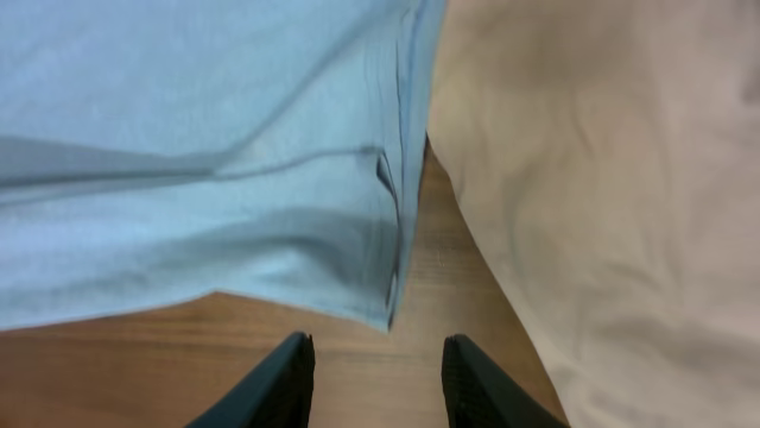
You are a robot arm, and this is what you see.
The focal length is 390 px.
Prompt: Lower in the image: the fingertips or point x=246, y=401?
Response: Point x=246, y=401

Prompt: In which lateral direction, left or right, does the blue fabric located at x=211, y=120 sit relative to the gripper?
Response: Left

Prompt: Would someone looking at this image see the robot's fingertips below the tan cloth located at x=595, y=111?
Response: Yes

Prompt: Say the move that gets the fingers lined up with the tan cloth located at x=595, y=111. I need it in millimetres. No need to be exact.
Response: 105 mm right, then 39 mm up

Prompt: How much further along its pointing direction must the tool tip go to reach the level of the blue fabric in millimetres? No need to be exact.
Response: Approximately 151 mm

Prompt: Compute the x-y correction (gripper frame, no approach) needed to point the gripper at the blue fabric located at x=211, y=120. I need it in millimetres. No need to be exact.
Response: 96 mm left, then 27 mm up

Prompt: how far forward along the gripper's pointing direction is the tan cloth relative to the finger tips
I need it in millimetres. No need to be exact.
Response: Approximately 117 mm

